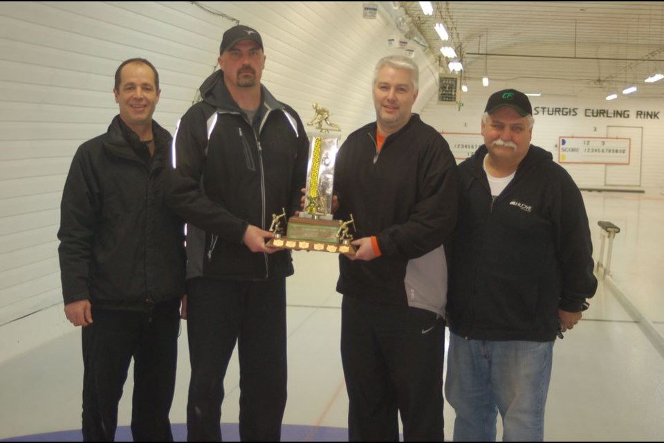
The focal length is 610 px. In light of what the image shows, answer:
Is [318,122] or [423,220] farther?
[318,122]

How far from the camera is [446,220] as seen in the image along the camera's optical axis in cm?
236

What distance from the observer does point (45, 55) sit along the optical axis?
15.7 ft

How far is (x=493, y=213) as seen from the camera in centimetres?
239

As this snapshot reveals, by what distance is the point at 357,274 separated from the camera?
254 cm

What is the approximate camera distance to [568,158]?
2422 centimetres

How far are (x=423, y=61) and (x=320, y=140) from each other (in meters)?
18.0

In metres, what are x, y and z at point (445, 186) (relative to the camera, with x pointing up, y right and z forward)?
(0.14, 0.44, 2.38)

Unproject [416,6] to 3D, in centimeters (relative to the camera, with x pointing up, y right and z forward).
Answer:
(555, 219, 1568)

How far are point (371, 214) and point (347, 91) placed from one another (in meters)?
12.6

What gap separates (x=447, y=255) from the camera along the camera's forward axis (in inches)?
99.4

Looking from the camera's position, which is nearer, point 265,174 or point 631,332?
point 265,174

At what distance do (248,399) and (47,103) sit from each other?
11.5ft

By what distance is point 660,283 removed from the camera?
8.27m

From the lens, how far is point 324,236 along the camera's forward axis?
8.21ft

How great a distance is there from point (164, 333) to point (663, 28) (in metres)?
18.7

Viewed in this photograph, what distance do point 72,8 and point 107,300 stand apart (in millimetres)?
3243

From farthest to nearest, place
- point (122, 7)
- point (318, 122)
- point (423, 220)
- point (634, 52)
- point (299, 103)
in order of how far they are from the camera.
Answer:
point (634, 52)
point (299, 103)
point (122, 7)
point (318, 122)
point (423, 220)

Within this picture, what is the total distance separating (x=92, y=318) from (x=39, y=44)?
9.87ft

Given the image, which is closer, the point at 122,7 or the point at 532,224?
the point at 532,224

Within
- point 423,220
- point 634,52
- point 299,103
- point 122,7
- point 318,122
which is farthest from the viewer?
point 634,52

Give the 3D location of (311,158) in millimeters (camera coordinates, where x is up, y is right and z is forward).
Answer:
(275, -89, 2641)

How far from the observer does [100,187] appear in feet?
8.51
